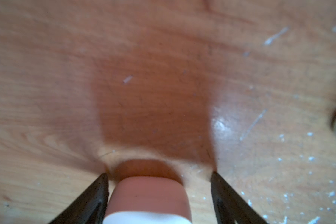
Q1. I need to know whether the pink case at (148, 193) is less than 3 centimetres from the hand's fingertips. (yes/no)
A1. yes

